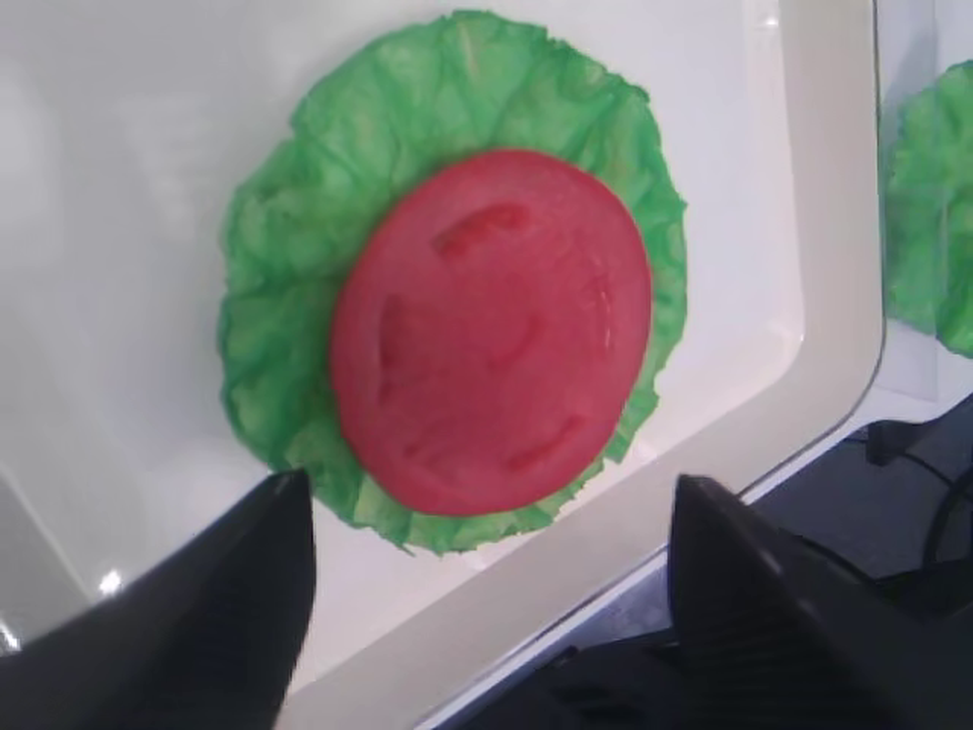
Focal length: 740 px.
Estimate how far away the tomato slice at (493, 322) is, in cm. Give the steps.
Real size: about 8.2 cm
Edges: (416, 508), (561, 162)
Size in the image = sqrt((561 - 416)^2 + (508 - 162)^2) = 375 px
Depth = focal length * real size / size in the image = 740 * 8.2 / 375 = 16.2 cm
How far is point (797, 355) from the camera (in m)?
0.27
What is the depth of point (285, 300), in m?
0.15
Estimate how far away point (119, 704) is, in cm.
6.1
